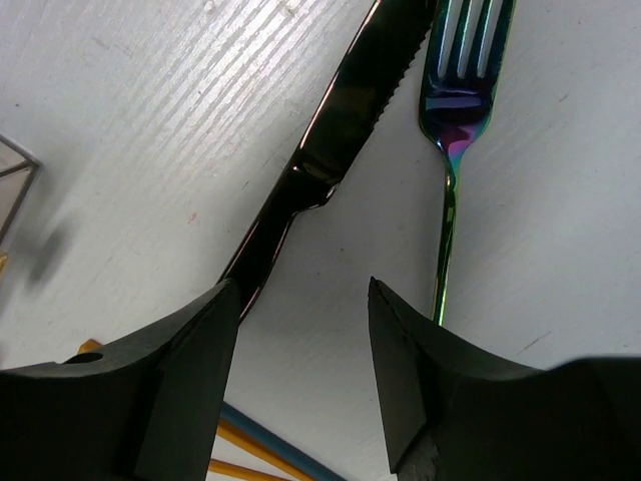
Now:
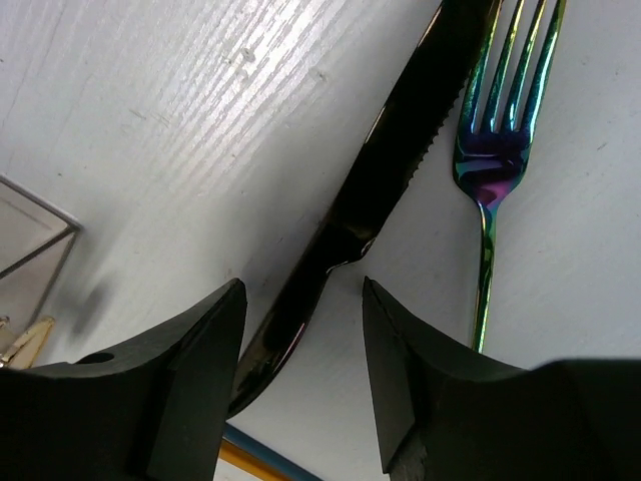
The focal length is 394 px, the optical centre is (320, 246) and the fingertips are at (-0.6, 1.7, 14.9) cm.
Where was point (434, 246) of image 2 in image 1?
[398, 196]
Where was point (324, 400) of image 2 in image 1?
[286, 357]
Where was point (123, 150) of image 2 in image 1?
[85, 82]
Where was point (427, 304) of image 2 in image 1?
[390, 258]
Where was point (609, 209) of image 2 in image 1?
[569, 164]
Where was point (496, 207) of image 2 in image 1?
[459, 159]
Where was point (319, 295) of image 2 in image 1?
[281, 242]
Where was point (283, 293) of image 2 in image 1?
[247, 240]
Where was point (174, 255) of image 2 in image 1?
[137, 197]
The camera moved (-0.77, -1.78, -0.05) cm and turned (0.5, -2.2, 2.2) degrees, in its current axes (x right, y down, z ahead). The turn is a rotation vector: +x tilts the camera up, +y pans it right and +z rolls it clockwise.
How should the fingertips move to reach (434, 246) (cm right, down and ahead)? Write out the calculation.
In image 1: (398, 196)
Lens distortion: small
Corrected for the turn = (398, 196) rotated by (-0.5, 2.2, -2.2) degrees = (412, 196)
Shift in y = 196 - 246 = -50 px
Pixels from centre = 196 - 246 = -50 px
Depth = (focal length · move down - pixels from centre · move ahead) / shift = (394 · (-1.78) - (-50) · (-0.05)) / (-50) = (-701.32 - 2.5) / (-50) = -703.82 / (-50) = 14.1 cm
Right of the camera = (x - centre x) · depth / focal length = (434 - 320) · 14.1 / 394 = 4.1 cm
Down from the camera = (y - centre y) · depth / focal length = (246 - 246) · 14.1 / 394 = 0.0 cm
From the fingertips = (right, down, depth) - fingertips = (4.1, 0.0, 14.1) - (-0.6, 1.7, 14.9) = (4.7, -1.7, -0.8) cm
Would closing now pinch that exact spot? maybe
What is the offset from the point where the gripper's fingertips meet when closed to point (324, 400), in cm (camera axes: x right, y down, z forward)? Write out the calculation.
In image 1: (286, 357)
Lens distortion: small
Corrected for the turn = (286, 357) rotated by (-0.5, 2.2, -2.2) degrees = (305, 361)
Shift in y = 361 - 400 = -39 px
Pixels from centre = 361 - 246 = 115 px
Depth = (focal length · move down - pixels from centre · move ahead) / shift = (394 · (-1.78) - 115 · (-0.05)) / (-39) = (-701.32 - (-5.75)) / (-39) = -695.57 / (-39) = 17.8 cm
Right of the camera = (x - centre x) · depth / focal length = (324 - 320) · 17.8 / 394 = 0.2 cm
Down from the camera = (y - centre y) · depth / focal length = (400 - 246) · 17.8 / 394 = 7.0 cm
From the fingertips = (right, down, depth) - fingertips = (0.2, 7.0, 17.8) - (-0.6, 1.7, 14.9) = (0.8, 5.3, 2.9) cm
Would closing now pinch that exact spot? no
